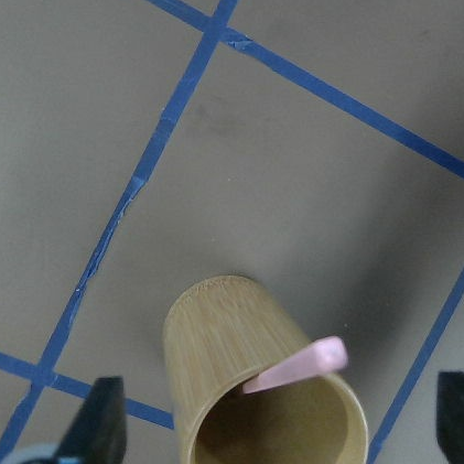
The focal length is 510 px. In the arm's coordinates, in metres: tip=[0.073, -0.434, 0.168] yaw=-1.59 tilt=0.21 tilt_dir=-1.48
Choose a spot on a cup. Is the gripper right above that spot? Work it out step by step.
Cup: pixel (226, 328)
Spot straight below the gripper: (270, 373)
Error right in the picture ≈ 0.000 m
Error up in the picture ≈ -0.013 m (measured parallel to the ground, though from here the point appears above the landing spot)
Picture right, in the arm's axes = (cos(yaw), sin(yaw)) = (cos(-1.59), sin(-1.59)) = (-0.019, -1.000)
Picture up, in the arm's axes = (-sin(yaw), cos(yaw)) = (1.000, -0.019)
Move = error right × picture right + error up × picture up = 0.000 × (-0.019, -1.000) + (-0.013) × (1.000, -0.019) = (-0.013, 0.000) m
Target = tip + move = (0.073, -0.434) + (-0.013, 0.000) = (0.060, -0.434) m
Length of the move = √((-0.013)² + 0.000²) = 0.013 m
Lined up (within 0.02 m)? 0.013 < 0.02, so yes
